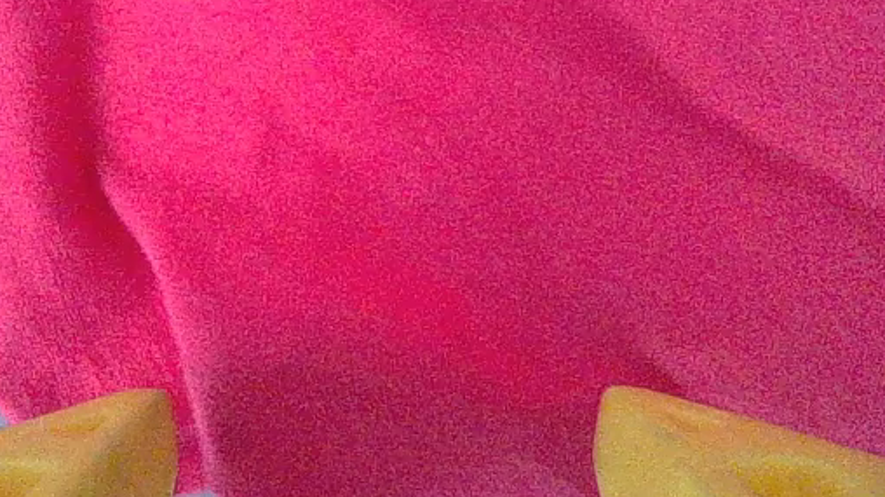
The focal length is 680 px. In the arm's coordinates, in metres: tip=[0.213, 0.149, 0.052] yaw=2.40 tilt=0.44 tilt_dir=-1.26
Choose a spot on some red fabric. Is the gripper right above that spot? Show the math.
Red fabric: at (380, 107)
Going straight down, the gripper lands at: (440, 337)
Offset right in the image ≈ -0.013 m
Offset up in the image ≈ 0.038 m
Image right, in the arm's axes = (cos(yaw), sin(yaw)) = (cos(2.40), sin(2.40)) = (-0.737, 0.675)
Image up, in the arm's axes = (-sin(yaw), cos(yaw)) = (-0.675, -0.737)
Move = offset right · image right + offset up · image up = -0.013 · (-0.737, 0.675) + 0.038 · (-0.675, -0.737) = (-0.016, -0.037) m
New position = tip + move = (0.213, 0.149) + (-0.016, -0.037) = (0.197, 0.112) m
Distance to move = √((-0.016)² + (-0.037)²) = 0.040 m
Lined up (within 0.02 m)? 0.040 ≥ 0.02, so no
